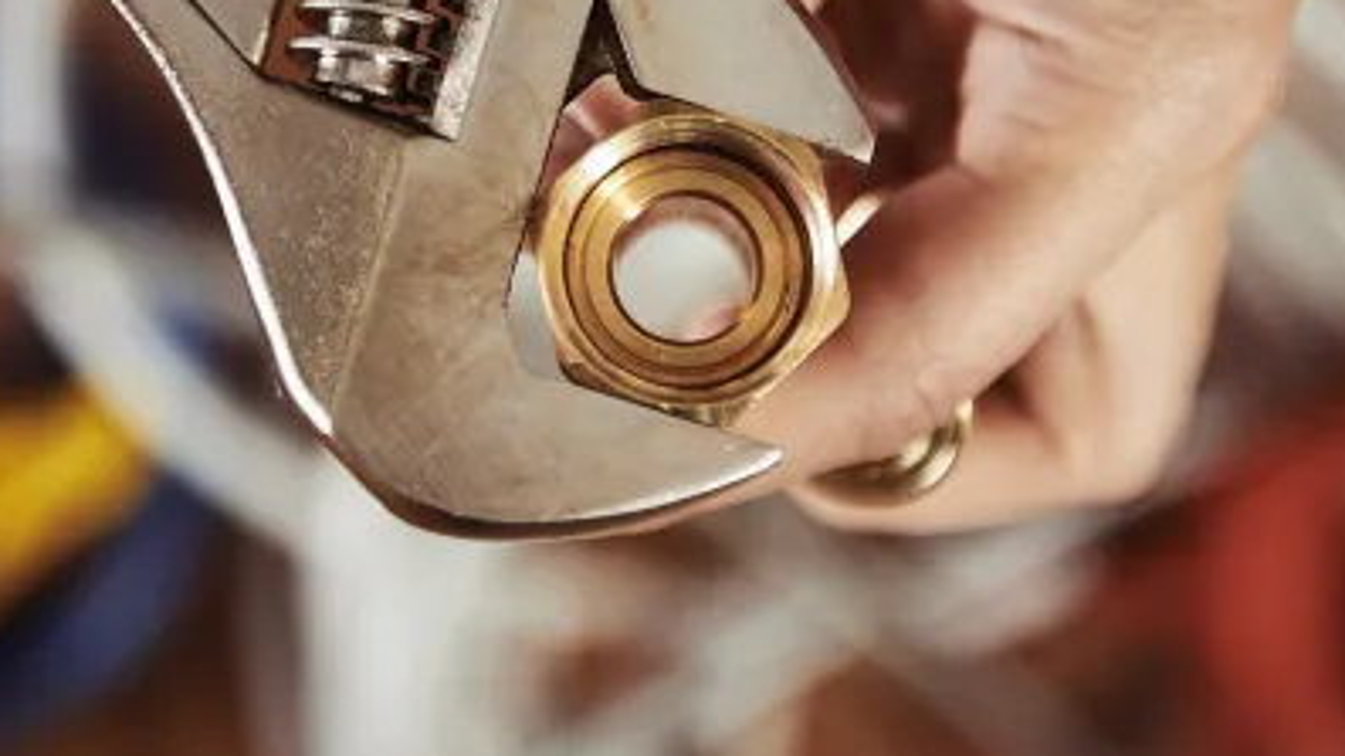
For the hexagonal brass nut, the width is 3.0 cm.
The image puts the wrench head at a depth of 32.1 cm.
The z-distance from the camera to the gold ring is 36.7 cm.
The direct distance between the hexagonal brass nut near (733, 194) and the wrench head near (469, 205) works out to 2.6 cm.
